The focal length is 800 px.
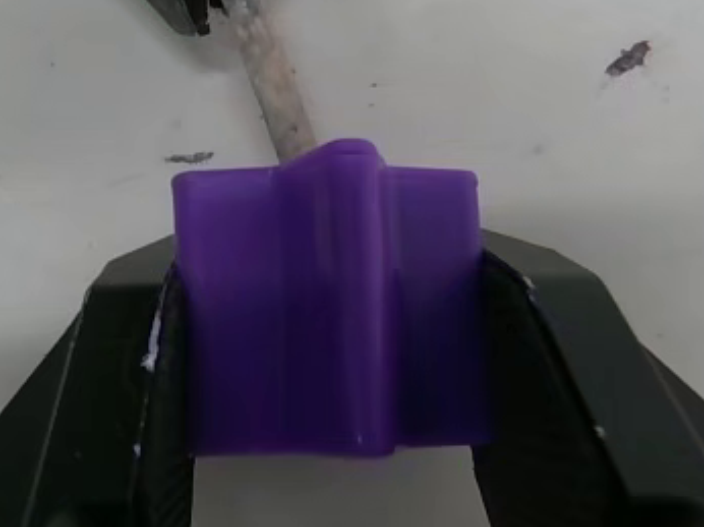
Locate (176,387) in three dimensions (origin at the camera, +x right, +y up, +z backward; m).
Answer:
(-0.016, -0.012, -0.074)

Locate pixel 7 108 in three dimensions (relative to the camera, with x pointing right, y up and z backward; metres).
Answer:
(-0.049, 0.022, -0.108)

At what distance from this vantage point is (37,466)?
0.197 ft

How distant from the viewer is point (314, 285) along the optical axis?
0.253ft

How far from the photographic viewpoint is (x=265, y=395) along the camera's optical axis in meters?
0.08

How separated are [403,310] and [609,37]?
5.7 cm

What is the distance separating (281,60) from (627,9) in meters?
0.05

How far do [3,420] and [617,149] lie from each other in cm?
8.4

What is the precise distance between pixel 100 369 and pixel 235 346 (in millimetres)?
15

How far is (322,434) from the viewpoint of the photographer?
77mm

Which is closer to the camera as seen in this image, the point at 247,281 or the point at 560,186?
the point at 247,281

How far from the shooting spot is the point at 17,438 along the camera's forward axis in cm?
6.3

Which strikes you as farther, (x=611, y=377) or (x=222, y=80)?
(x=222, y=80)

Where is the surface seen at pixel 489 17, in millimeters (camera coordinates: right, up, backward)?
(19, 34, -111)

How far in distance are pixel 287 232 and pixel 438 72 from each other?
4.2 centimetres

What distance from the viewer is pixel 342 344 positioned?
0.07 m

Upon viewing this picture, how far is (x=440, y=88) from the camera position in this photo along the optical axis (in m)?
0.11

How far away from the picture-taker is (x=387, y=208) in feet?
0.26

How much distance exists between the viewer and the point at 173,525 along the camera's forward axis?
0.07 meters

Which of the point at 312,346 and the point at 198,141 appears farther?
the point at 198,141
